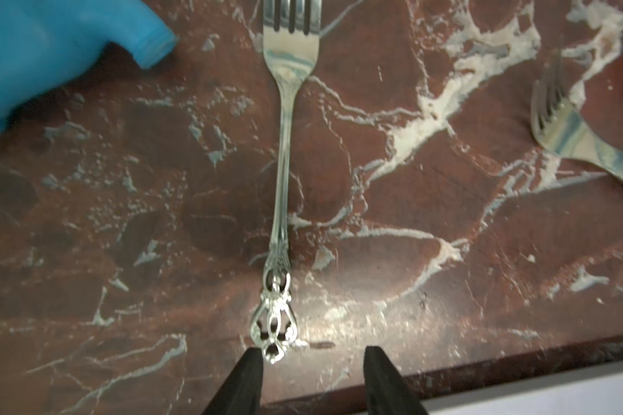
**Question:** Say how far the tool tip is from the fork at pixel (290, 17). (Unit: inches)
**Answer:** approximately 6 in

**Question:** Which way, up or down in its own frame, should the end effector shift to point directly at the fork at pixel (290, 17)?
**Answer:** up

